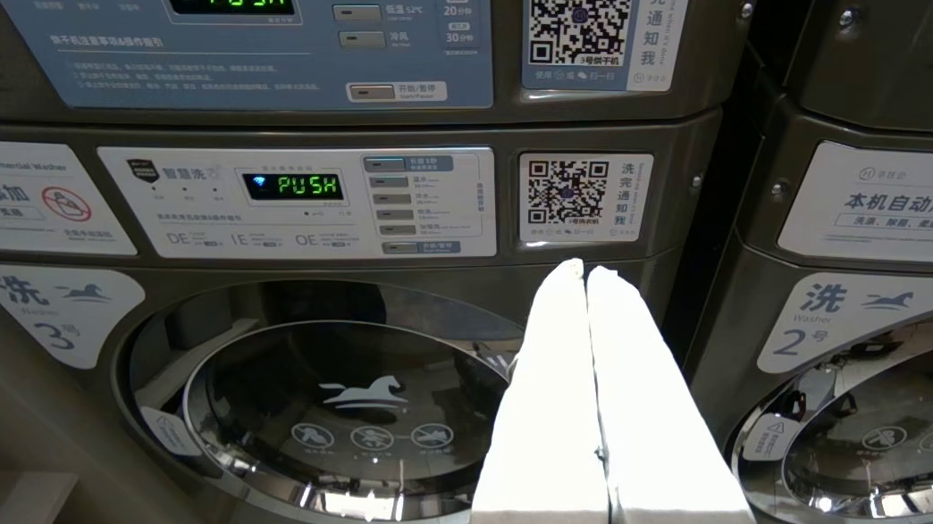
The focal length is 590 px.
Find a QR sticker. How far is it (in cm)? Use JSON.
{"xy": [576, 24], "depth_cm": 36.4}
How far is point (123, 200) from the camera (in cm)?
45.1
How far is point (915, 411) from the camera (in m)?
0.717
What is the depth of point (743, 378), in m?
0.651
